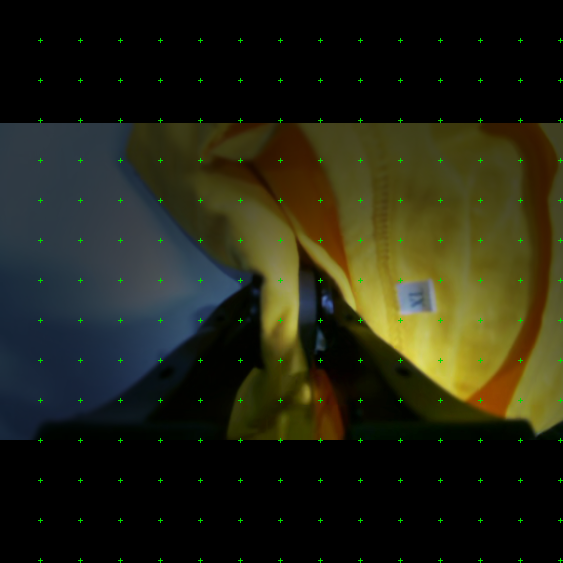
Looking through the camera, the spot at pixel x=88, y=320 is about five inches away.
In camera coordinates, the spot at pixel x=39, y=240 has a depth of four inches.
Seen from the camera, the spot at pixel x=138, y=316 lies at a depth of five inches.
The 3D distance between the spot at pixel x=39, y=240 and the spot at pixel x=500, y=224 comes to nine inches.
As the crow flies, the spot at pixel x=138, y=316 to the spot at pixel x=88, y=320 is one inch.
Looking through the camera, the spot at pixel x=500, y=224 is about five inches away.
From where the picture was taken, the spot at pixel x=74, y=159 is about four inches away.
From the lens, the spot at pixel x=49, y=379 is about five inches away.
